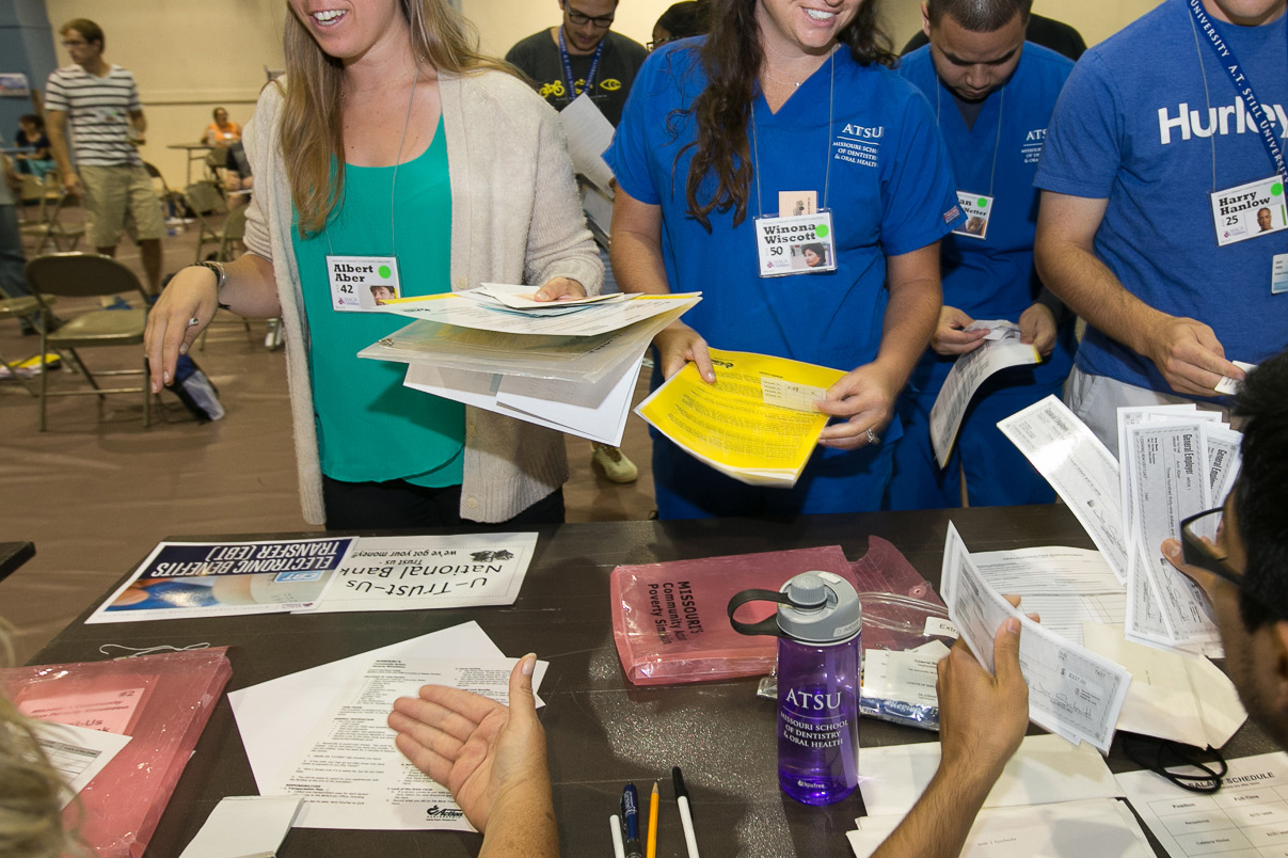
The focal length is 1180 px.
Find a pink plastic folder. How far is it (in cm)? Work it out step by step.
Pixel: (701, 594)
Edges: (614, 625), (932, 587)
Apparent size = sqrt((932 - 614)^2 + (625 - 587)^2) = 320 px
Actual size ≈ 34.3 cm
Distance from the camera = focal length * actual size / apparent size = 1180 * 34.3 / 320 = 126.5 cm
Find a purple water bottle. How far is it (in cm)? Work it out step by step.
Pixel: (813, 681)
Edges: (806, 573), (823, 801)
Apparent size = sqrt((823 - 806)^2 + (801 - 573)^2) = 229 px
Actual size ≈ 19.1 cm
Distance from the camera = focal length * actual size / apparent size = 1180 * 19.1 / 229 = 98.4 cm
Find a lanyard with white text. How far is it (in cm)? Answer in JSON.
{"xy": [1257, 107], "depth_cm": 160.6}
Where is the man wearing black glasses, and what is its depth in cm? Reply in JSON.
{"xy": [1220, 138], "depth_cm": 160.7}
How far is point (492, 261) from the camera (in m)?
1.56
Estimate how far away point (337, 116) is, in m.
1.56
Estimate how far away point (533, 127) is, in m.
1.57
